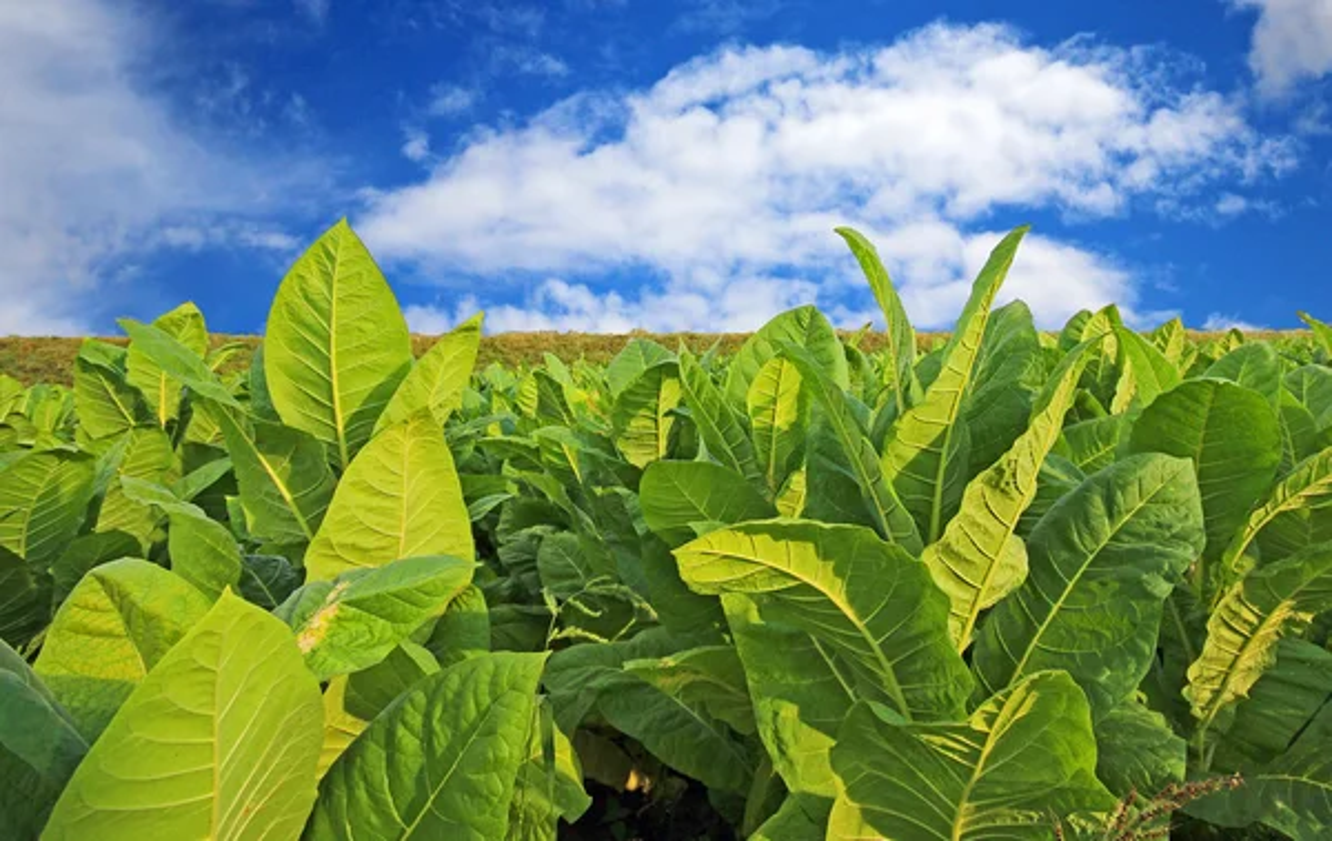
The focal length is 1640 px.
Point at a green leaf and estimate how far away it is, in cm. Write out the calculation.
Position in the image: (942, 409)
Endpoints: (924, 540), (1013, 231)
Size in the image = √((1013 − 924)² + (540 − 231)²) = 322 px
Real size ≈ 42.0 cm
Depth = focal length × real size / size in the image = 1640 × 42.0 / 322 = 213.9 cm
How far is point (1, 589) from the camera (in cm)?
259.8
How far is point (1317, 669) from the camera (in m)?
2.374
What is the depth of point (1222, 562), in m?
2.333
